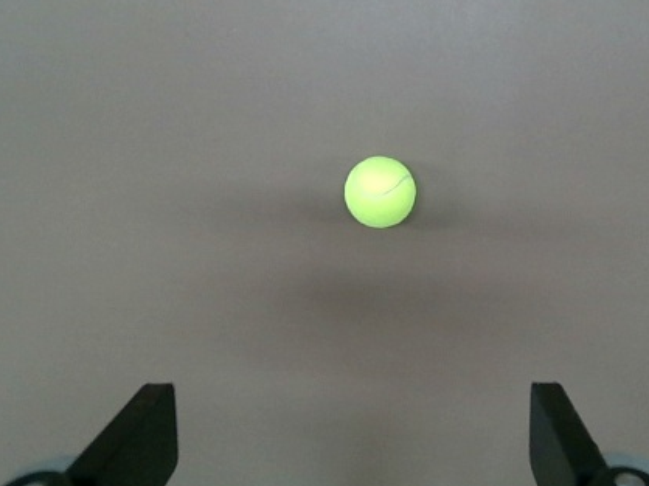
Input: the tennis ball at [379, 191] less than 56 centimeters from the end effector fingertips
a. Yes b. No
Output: a.
